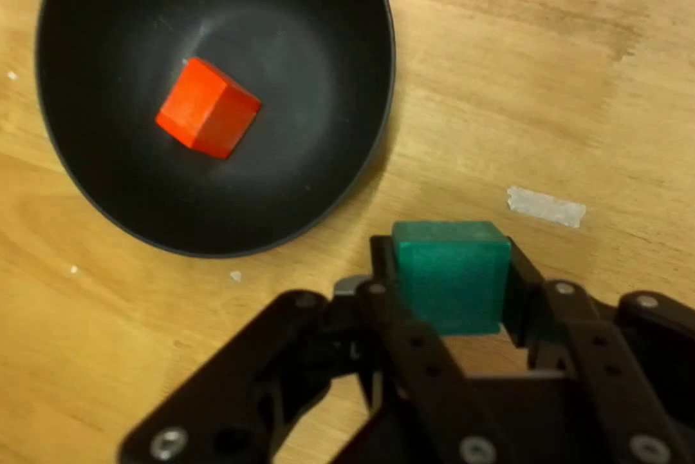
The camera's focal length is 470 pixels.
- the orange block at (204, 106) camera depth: 0.23 meters
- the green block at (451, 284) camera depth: 0.15 meters
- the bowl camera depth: 0.27 meters
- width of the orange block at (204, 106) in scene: 0.04 meters
